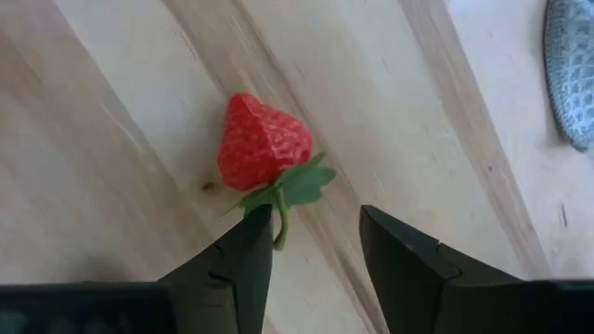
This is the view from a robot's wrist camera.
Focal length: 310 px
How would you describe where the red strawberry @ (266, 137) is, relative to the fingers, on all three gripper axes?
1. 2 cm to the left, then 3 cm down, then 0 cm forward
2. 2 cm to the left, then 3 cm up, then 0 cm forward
2.
